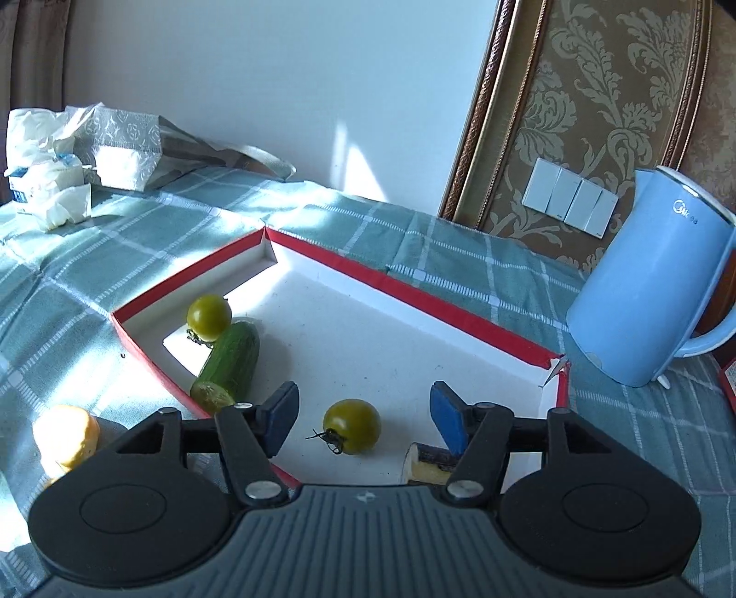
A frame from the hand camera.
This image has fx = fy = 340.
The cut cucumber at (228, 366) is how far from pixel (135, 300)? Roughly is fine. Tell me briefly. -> Close to 10 cm.
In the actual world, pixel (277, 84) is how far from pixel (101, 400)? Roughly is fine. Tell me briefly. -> Straight line: 66 cm.
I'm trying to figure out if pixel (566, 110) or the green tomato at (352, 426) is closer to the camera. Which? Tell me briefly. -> The green tomato at (352, 426).
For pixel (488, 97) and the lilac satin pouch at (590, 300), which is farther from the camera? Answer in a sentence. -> I don't see any lilac satin pouch in this image.
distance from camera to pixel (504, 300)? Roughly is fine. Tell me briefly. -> Estimated at 38 cm.
